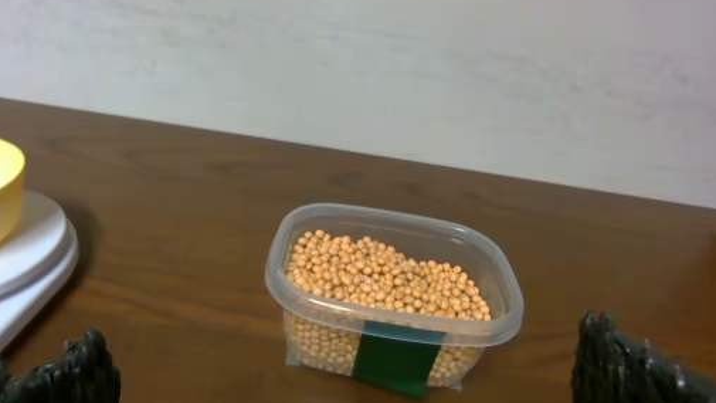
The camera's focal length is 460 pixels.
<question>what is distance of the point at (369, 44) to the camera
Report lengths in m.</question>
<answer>Roughly 0.563 m.</answer>
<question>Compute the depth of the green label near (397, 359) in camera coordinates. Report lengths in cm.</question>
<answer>Roughly 27.4 cm.</answer>
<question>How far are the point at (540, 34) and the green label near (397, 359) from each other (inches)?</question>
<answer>Roughly 17.9 in.</answer>
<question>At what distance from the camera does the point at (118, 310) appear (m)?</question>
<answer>Roughly 0.315 m.</answer>
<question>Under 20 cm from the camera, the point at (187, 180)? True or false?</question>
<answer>False.</answer>
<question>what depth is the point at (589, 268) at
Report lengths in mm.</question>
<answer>Roughly 480 mm.</answer>
